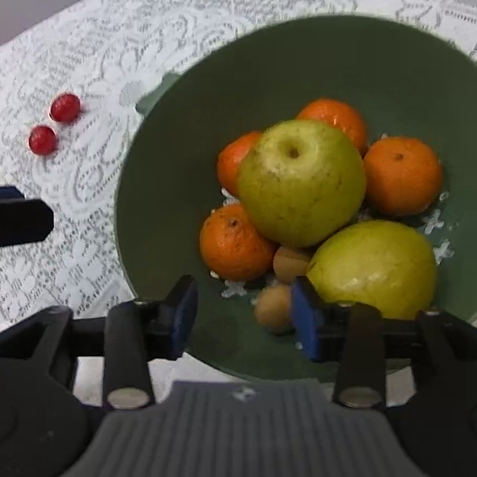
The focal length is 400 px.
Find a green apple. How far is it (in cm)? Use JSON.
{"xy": [302, 175], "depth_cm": 17.1}
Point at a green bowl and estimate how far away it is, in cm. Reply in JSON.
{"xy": [410, 85], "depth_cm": 21.1}
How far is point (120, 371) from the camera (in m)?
0.065
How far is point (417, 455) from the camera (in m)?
0.041
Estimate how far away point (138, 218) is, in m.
0.201
